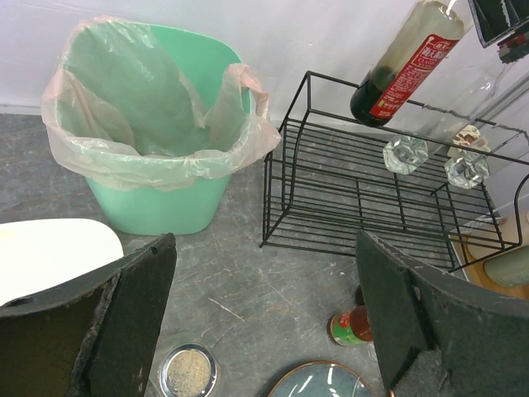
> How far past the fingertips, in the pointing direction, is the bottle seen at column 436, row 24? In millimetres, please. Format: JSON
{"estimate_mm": 265}
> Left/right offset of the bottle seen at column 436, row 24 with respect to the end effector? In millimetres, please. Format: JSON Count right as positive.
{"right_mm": 174}
